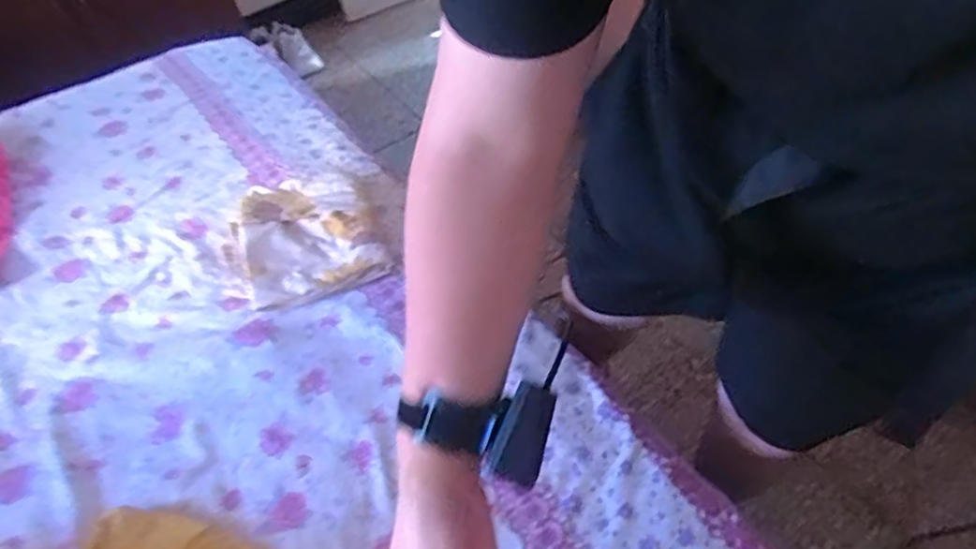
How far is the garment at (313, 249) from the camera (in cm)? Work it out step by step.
Endpoints: (225, 247), (400, 246)
Real size ~ 25.3 cm
Size in pixels = sqrt((400 - 225)**2 + (247 - 246)**2) = 175 px
Focal length ~ 630 px
Distance = focal length * real size / size in pixels = 630 * 25.3 / 175 = 91.1 cm
